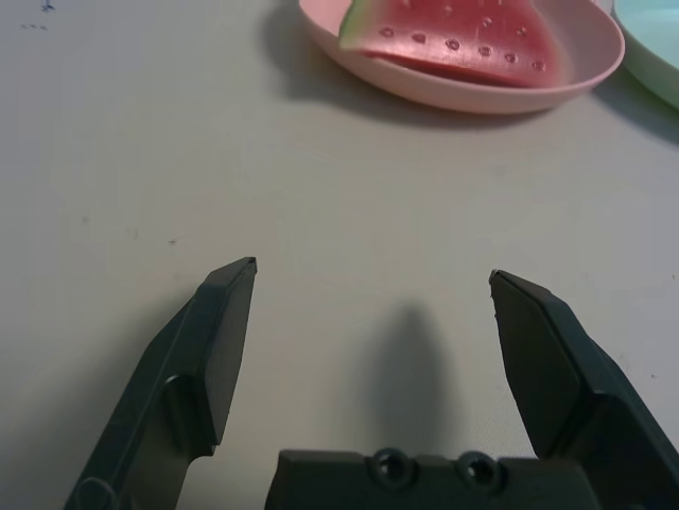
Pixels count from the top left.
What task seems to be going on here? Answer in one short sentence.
The gripper seems to be getting ready to pick something up or move it on the table.
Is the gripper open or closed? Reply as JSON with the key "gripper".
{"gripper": "open"}
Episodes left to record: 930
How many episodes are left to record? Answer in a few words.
930 episodes
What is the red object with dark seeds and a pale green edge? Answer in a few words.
A slice of watermelon, possibly a toy
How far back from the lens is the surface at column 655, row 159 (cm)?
Somewhere near 19.6 centimetres.
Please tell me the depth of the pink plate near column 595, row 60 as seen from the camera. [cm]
22.4 centimetres.
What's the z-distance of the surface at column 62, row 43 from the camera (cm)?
That's 24.1 centimetres.
